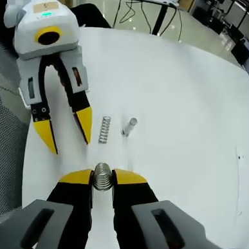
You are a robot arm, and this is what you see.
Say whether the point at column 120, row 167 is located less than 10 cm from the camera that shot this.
no

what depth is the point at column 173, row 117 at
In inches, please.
12.1 in

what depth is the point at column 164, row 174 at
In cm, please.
25.2 cm

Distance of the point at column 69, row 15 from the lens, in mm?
87 mm

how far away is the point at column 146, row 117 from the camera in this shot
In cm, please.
29.0 cm

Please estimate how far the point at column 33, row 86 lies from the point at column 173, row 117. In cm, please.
28.5 cm

